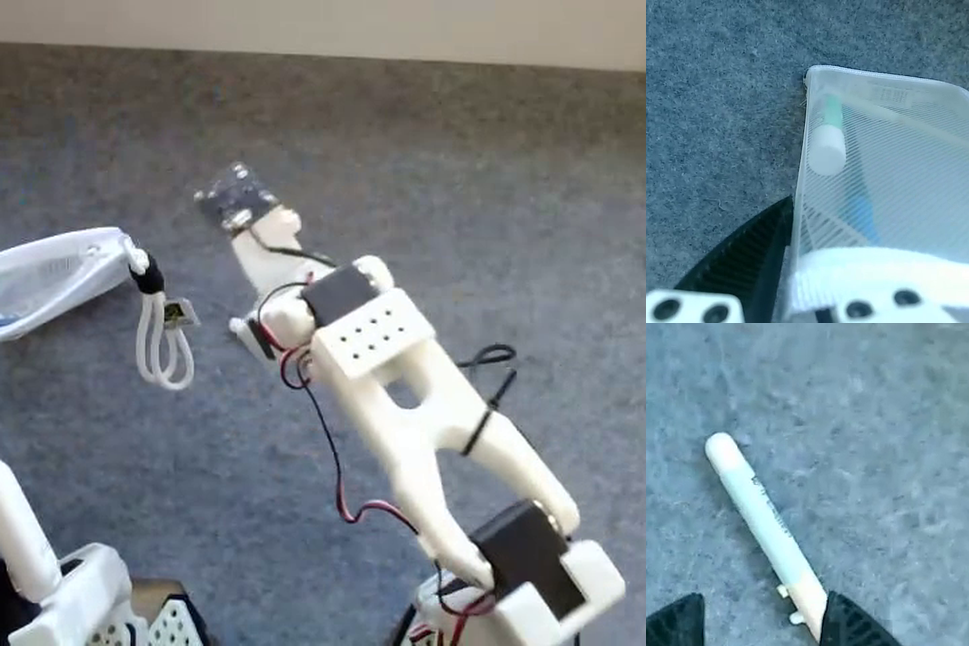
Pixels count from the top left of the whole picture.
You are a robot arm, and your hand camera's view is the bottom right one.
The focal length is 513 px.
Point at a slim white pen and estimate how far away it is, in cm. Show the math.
Pixel: (765, 531)
Edge pixels: (758, 541), (786, 526)
Size in the image = sqrt((786 - 758)^2 + (541 - 526)^2) = 32 px
Real size: about 1.2 cm
Distance = focal length * real size / size in the image = 513 * 1.2 / 32 = 19.2 cm
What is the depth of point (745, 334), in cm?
20.2
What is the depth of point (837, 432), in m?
0.203
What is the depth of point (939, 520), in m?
0.204
